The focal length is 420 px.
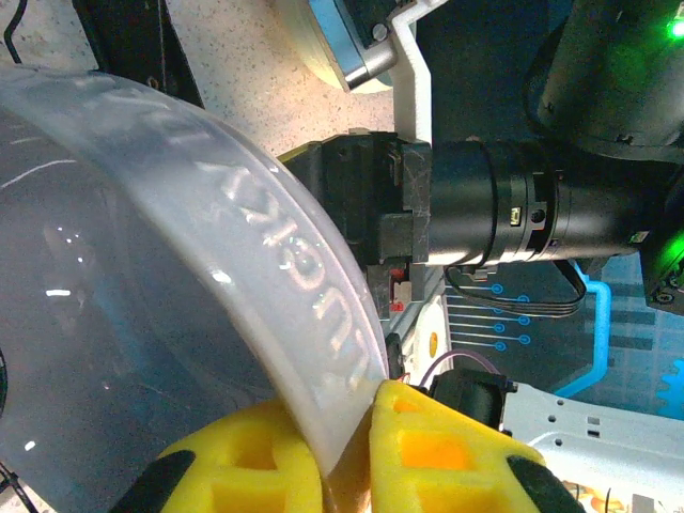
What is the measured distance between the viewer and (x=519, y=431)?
338 mm

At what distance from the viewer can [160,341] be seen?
15.9 cm

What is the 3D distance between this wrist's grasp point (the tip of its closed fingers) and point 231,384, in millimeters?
69

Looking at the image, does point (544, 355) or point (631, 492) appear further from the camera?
point (544, 355)

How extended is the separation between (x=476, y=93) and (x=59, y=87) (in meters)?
0.581

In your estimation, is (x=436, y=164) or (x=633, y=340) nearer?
(x=436, y=164)

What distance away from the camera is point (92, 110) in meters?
0.067

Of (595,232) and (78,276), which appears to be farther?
(595,232)

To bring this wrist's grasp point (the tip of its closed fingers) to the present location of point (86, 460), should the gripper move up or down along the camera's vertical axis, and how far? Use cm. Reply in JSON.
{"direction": "down", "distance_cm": 4.2}

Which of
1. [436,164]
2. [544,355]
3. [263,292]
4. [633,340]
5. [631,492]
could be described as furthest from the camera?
[544,355]

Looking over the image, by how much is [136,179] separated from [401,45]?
12.3 cm

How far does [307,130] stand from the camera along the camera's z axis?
0.354m

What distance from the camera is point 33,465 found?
0.151m

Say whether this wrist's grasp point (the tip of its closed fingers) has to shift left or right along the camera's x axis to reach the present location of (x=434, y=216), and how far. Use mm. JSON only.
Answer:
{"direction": "right", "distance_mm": 36}

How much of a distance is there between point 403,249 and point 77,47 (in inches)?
7.05

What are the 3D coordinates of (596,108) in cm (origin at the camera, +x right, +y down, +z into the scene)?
(8.9, -5.2, 14.4)

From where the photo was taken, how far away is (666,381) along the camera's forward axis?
59.5 centimetres

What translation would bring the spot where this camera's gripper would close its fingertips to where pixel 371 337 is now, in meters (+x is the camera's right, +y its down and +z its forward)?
(0.005, -0.017, -0.004)

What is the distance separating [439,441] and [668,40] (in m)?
0.137

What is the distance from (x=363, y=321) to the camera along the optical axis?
8.8 cm

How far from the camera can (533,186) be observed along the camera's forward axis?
171 mm

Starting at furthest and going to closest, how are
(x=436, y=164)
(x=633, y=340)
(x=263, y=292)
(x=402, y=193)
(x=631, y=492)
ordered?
(x=633, y=340) > (x=631, y=492) > (x=436, y=164) > (x=402, y=193) > (x=263, y=292)

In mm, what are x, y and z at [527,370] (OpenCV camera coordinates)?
(310, 191, 692)

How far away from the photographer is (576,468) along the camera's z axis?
0.320 m

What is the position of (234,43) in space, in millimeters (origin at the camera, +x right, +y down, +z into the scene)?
(-73, -144, 279)

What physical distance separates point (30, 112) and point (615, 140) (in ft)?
0.555

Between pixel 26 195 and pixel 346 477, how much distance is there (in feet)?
0.404
